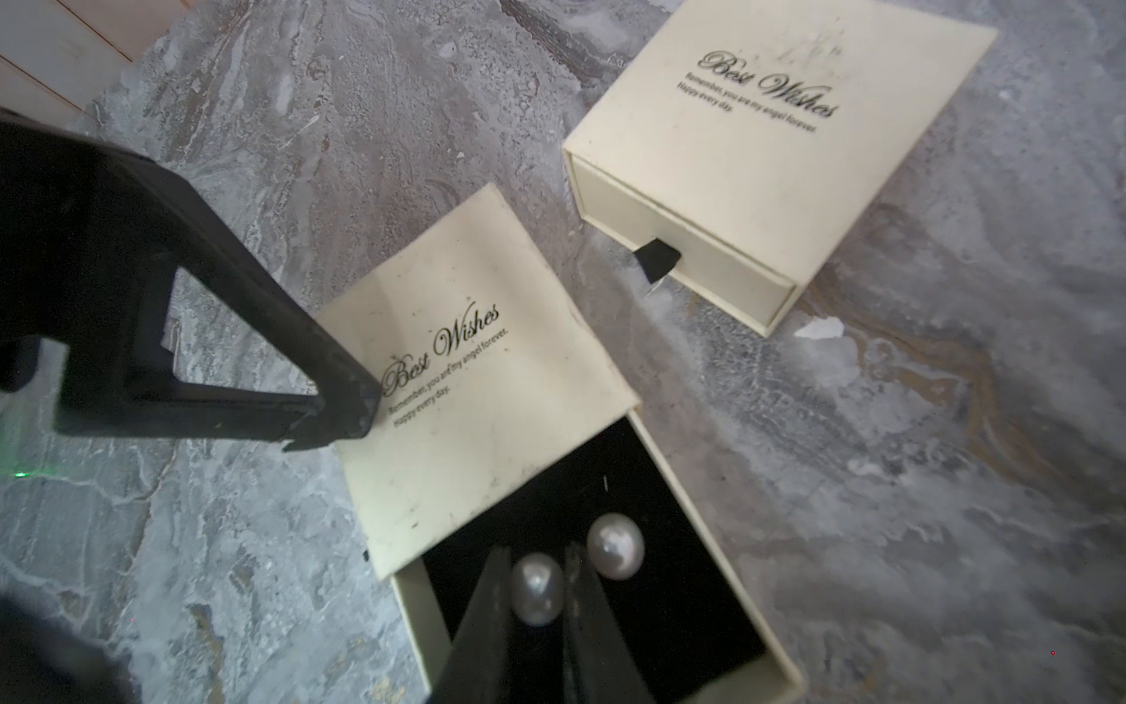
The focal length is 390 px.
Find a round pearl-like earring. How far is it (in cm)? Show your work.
Position in the image: (537, 575)
Opposite edges: (511, 589), (563, 589)
Size in the image = 563 - 511 = 52 px
Real size ~ 1.0 cm
Distance = focal length * real size / size in the image = 390 * 1.0 / 52 = 7.5 cm
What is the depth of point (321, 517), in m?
0.15
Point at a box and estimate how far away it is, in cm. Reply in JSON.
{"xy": [745, 140], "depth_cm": 10.6}
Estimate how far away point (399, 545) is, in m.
0.10
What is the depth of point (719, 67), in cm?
11.6
